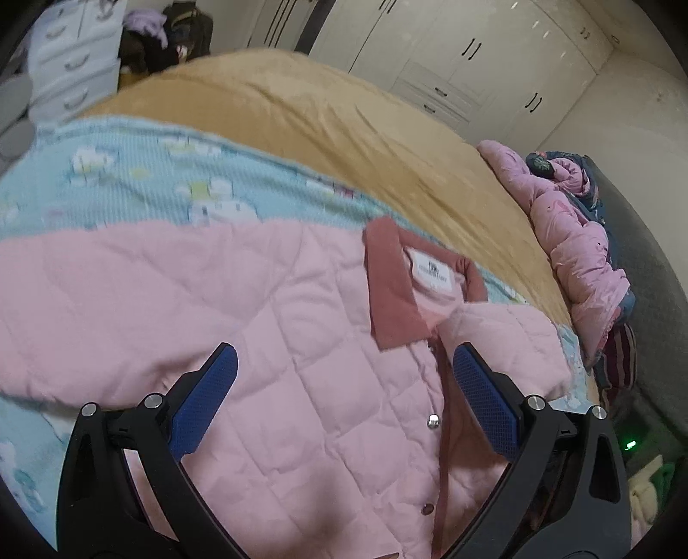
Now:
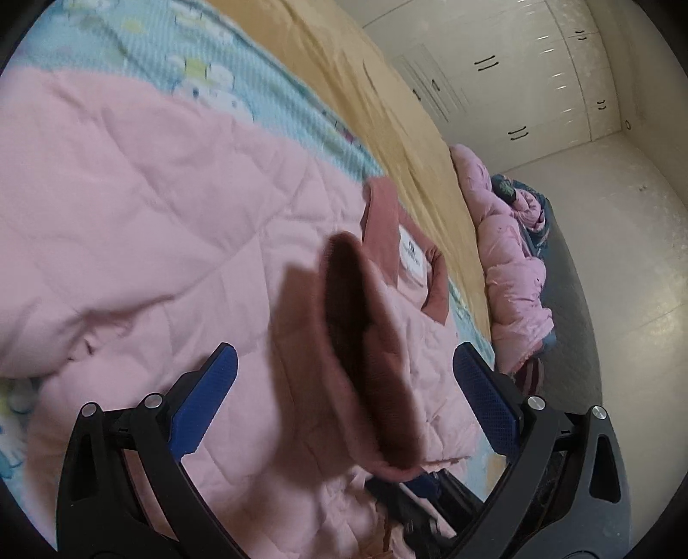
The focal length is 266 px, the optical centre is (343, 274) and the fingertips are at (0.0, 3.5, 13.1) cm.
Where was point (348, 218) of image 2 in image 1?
[349, 265]
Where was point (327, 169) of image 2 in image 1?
[322, 232]
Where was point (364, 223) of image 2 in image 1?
[367, 264]
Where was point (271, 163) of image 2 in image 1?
[269, 248]
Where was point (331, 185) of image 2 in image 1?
[327, 244]
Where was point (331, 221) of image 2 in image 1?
[332, 273]
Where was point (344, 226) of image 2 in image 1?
[346, 273]
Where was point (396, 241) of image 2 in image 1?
[404, 270]
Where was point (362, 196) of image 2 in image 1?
[362, 241]
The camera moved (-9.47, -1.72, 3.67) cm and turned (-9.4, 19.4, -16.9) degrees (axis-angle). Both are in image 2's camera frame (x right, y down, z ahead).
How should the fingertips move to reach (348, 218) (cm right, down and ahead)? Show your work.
Same point in image 1: (349, 265)
Lens distortion: small
Without the rotation = (349, 265) rotated by (9.4, -19.4, 16.9) degrees = (266, 208)
Disparity in x = 266 - 348 = -82 px
Pixels from centre = 266 - 343 = -77 px
Depth = (focal length · move right - pixels from centre · move ahead) / disparity = (266 · (-9.47) - (-77) · 3.67) / (-82) = (-2519.02 - (-282.59)) / (-82) = -2236.43 / (-82) = 27.3 cm
Right of the camera ≈ 0.5 cm
Down from the camera ≈ -5.9 cm
Offset = (right, down, depth) - fingertips = (0.5, -5.9, 27.3) - (0.0, 3.5, 13.1) = (0.5, -9.4, 14.2) cm
Would the fingertips close on that exact spot? no
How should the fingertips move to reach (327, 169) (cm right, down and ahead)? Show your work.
Same point in image 1: (322, 232)
Lens distortion: small
Without the rotation = (322, 232) rotated by (9.4, -19.4, 16.9) degrees = (246, 161)
Disparity in x = 246 - 327 = -81 px
Pixels from centre = 246 - 343 = -97 px
Depth = (focal length · move right - pixels from centre · move ahead) / disparity = (266 · (-9.47) - (-97) · 3.67) / (-81) = (-2519.02 - (-355.99)) / (-81) = -2163.03 / (-81) = 26.7 cm
Right of the camera ≈ -1.6 cm
Down from the camera ≈ -11.1 cm
Offset = (right, down, depth) - fingertips = (-1.6, -11.1, 26.7) - (0.0, 3.5, 13.1) = (-1.6, -14.6, 13.6) cm
Would the fingertips close on that exact spot? no
